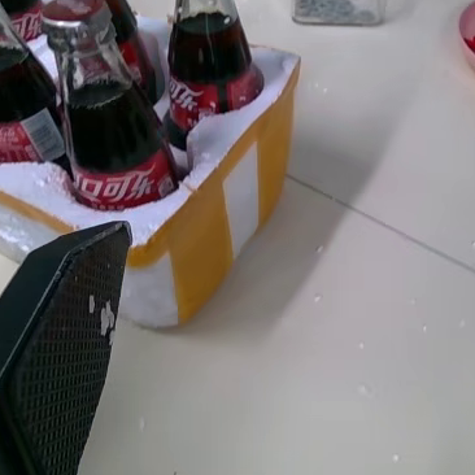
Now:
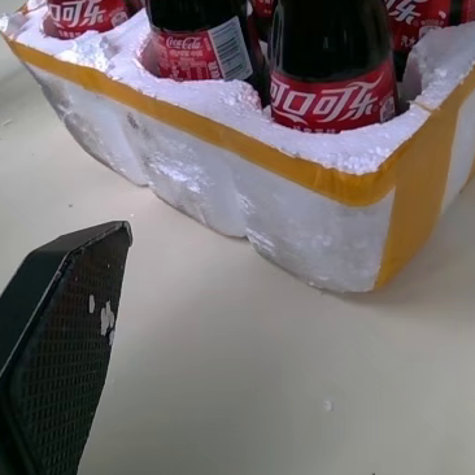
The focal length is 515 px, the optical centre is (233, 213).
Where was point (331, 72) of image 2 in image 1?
[111, 165]
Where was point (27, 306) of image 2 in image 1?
on the gripper
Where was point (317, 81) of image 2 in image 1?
[101, 172]
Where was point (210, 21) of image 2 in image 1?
[23, 112]
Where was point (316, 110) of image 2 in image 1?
[105, 193]
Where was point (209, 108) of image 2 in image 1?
[22, 190]
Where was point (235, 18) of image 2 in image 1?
[45, 110]
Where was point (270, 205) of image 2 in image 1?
hidden
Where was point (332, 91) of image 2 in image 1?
[115, 179]
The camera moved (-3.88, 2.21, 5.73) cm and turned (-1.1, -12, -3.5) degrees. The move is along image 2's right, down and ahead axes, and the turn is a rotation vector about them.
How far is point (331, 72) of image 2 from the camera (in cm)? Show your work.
Match in image 1: (111, 165)
Lens distortion: small
Without the rotation = (111, 165) rotated by (1.1, 12, 3.5) degrees = (224, 152)
Parallax in x = 224 - 331 = -107 px
Pixels from centre = 224 - 233 = -9 px
Depth = (focal length · move right - pixels from centre · move ahead) / parallax = (515 · (-3.88) - (-9) · 5.73) / (-107) = (-1998.2 - (-51.57)) / (-107) = -1946.63 / (-107) = 18.2 cm
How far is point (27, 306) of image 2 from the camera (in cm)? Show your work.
Match in image 1: it moves with the camera, so can't triangulate
Estimated depth ≈ 6.7 cm
